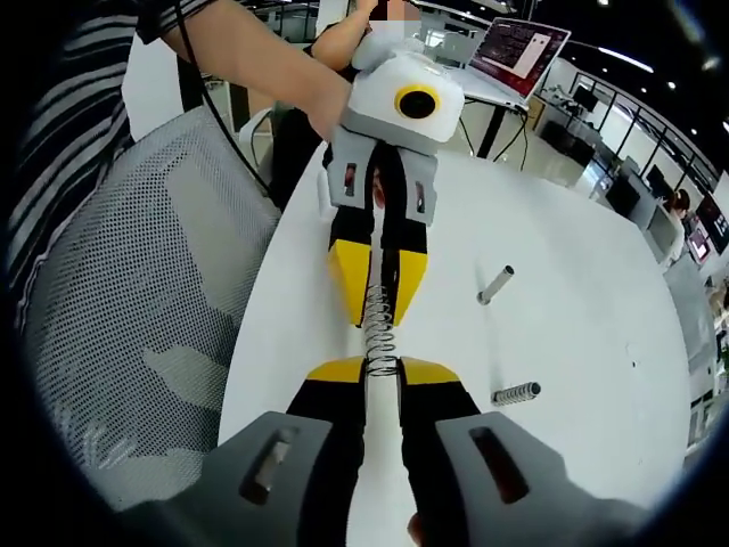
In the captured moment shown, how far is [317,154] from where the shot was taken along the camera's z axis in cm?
41.2

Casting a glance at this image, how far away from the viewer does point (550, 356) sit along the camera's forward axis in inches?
8.78

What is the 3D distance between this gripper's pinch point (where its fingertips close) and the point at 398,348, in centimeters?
9.3

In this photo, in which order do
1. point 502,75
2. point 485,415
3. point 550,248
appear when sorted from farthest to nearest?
point 502,75 > point 550,248 > point 485,415

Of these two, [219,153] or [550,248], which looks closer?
[219,153]

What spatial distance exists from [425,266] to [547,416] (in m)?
0.23

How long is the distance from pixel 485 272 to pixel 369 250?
0.21 meters

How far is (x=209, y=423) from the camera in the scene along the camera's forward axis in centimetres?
15.2

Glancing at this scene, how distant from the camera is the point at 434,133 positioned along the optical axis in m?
0.14

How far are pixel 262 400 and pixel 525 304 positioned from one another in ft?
1.03

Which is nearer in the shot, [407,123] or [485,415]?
[485,415]

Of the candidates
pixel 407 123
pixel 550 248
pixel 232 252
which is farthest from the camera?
pixel 550 248

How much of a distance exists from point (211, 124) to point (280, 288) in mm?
195

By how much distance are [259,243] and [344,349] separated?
0.16 meters

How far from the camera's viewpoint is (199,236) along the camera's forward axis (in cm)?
18.4

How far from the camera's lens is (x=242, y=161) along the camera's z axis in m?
0.23

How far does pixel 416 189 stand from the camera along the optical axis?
0.16 metres

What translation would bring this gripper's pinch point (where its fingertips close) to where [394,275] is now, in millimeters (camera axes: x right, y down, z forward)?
(9, -54, 30)

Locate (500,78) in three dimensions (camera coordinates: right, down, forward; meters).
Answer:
(0.329, -0.482, 0.424)

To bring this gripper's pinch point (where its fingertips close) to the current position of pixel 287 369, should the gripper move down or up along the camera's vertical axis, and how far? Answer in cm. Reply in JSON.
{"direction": "down", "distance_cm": 3.1}

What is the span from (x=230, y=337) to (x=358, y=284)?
0.17 metres

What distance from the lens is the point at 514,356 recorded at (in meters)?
0.22

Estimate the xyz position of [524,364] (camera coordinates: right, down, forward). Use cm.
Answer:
(16.8, 11.3, 21.5)

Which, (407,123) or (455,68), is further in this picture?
(455,68)

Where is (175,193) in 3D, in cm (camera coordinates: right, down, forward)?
(-17.7, -6.2, 15.4)

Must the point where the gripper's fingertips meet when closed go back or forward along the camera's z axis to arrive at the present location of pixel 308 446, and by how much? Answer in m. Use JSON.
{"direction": "back", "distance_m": 0.078}

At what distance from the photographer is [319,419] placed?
0.06 meters
